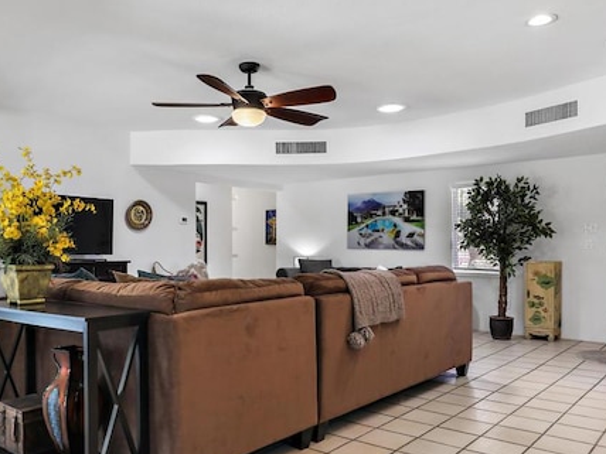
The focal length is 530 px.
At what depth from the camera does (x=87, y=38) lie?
3781 millimetres

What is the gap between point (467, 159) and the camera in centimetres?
663

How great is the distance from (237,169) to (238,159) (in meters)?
0.38

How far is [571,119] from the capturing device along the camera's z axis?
5.12 metres

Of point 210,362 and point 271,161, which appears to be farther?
point 271,161

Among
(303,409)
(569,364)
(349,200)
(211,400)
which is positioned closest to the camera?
(211,400)

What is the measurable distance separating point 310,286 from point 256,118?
1.73m

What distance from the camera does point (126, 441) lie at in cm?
229

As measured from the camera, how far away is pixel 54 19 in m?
3.44

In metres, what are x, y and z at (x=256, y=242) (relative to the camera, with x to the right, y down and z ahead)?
(-0.97, 0.33, 11.03)

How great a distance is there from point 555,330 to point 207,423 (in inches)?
211

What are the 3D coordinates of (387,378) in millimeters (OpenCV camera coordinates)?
(570, 1037, 3647)

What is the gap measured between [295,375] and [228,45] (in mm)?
2487

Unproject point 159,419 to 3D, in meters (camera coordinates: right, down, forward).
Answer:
(-0.62, 0.84, 2.24)

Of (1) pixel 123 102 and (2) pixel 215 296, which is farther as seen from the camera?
(1) pixel 123 102

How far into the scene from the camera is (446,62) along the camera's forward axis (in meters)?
4.48

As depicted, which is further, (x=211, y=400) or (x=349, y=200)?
(x=349, y=200)

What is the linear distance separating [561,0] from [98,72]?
11.4ft

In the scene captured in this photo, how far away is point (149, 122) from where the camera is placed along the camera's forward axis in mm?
6344

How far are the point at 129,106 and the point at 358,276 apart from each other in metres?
3.46

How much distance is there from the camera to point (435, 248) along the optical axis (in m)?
7.60

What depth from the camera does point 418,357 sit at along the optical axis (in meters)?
4.00

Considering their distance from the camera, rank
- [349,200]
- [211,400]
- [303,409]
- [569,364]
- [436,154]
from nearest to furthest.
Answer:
[211,400], [303,409], [569,364], [436,154], [349,200]
